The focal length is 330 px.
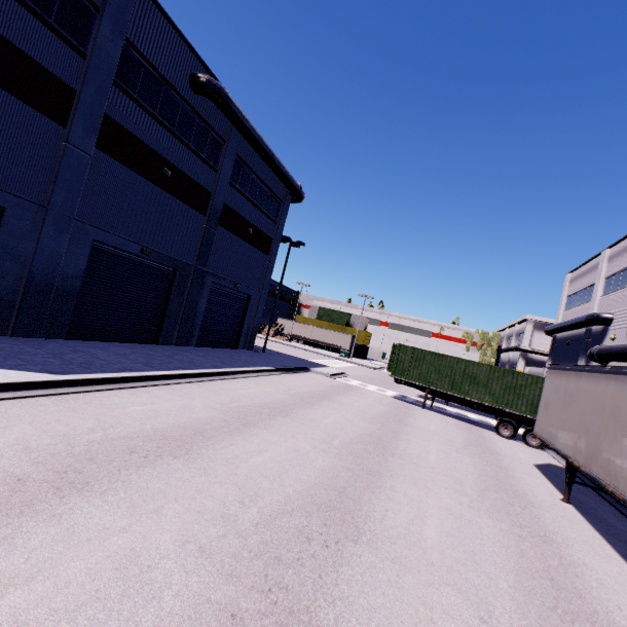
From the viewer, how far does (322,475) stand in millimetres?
7339

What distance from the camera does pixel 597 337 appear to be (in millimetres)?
24649

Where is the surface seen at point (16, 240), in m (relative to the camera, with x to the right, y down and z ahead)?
(-10.45, -2.58, 11.82)

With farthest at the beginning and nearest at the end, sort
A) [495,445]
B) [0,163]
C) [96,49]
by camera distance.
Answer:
[495,445] > [96,49] > [0,163]

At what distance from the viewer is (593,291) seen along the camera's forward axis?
1053 inches

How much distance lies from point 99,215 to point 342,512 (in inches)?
587

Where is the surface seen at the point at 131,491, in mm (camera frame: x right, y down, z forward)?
(-2832, 2779, 5115)

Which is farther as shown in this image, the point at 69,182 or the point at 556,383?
the point at 69,182

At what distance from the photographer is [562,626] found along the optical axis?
4.38m

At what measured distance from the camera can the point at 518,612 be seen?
4.46 meters

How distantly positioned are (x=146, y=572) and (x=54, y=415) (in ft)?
16.6

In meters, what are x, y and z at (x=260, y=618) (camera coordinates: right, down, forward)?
(-0.56, 3.26, 3.47)

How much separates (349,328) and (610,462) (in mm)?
56286

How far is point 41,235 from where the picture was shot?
40.3ft

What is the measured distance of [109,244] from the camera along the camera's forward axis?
14894 millimetres

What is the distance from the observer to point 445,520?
260 inches

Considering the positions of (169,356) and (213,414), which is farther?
(169,356)

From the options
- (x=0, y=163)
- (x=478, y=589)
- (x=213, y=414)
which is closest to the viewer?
(x=478, y=589)

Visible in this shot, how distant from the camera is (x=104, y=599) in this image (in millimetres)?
3278

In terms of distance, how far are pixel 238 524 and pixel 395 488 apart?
4104 millimetres

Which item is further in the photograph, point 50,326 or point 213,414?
point 50,326

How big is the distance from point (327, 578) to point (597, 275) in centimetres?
3289

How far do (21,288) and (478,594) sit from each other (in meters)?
15.9
